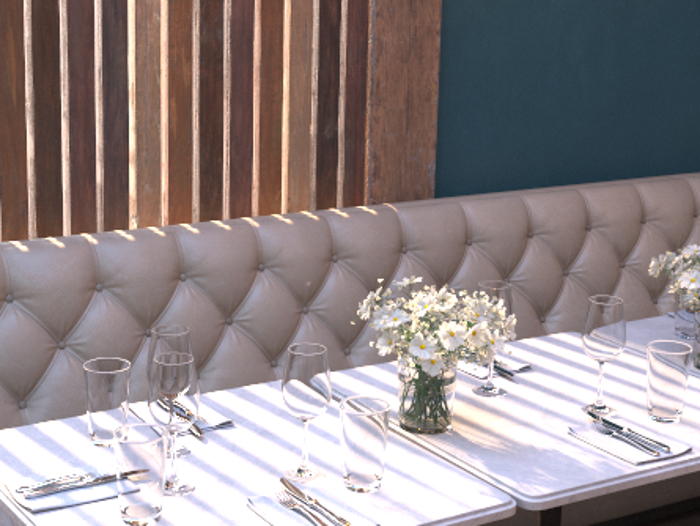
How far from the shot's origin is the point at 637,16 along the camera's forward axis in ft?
15.5

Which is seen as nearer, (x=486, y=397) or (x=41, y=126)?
(x=486, y=397)

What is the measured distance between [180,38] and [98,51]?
0.76ft

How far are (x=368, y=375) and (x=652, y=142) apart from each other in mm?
2106

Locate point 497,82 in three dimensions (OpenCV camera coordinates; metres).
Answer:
(0.47, -0.58, 4.46)

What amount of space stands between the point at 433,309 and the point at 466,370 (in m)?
0.49

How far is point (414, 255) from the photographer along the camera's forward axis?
162 inches

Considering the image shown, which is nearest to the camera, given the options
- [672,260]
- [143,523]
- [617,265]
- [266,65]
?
[143,523]

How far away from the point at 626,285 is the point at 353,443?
222cm

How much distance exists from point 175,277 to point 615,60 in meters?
1.85

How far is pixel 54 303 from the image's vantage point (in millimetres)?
3496

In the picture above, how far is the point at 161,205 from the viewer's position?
3867 millimetres

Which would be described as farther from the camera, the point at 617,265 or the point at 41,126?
the point at 617,265

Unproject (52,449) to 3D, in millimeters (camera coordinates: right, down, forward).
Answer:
(-573, 358, 2684)

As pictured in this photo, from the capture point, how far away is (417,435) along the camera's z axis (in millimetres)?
2818

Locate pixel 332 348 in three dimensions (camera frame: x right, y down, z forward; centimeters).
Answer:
(-5, 24, 391)

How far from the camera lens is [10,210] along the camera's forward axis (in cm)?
363

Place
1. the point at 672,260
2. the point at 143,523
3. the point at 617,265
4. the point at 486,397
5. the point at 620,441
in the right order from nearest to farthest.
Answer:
1. the point at 143,523
2. the point at 620,441
3. the point at 486,397
4. the point at 672,260
5. the point at 617,265

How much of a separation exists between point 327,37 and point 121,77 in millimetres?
655

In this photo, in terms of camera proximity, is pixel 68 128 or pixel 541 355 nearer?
pixel 541 355

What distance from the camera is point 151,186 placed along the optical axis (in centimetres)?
384

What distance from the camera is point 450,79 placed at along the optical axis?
4.36 m

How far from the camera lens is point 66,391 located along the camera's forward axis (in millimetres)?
3494
